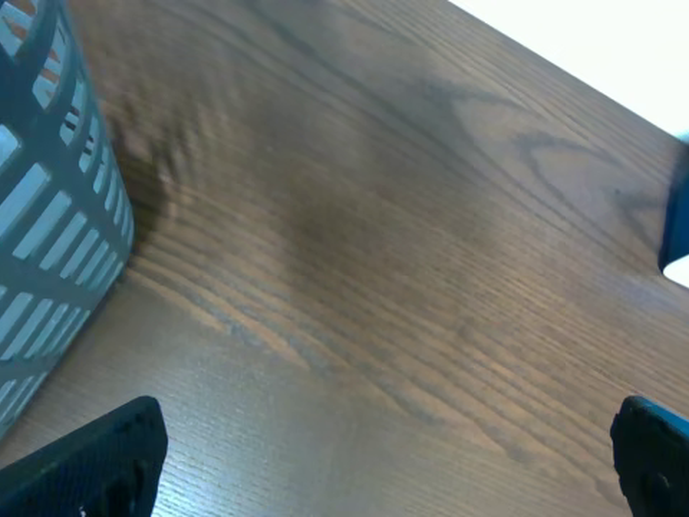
Depth aside, aligning with the grey slatted basket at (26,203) needs a move of 0.142 m to the left and 0.012 m up.
In camera coordinates, the grey slatted basket has a depth of 0.183 m.
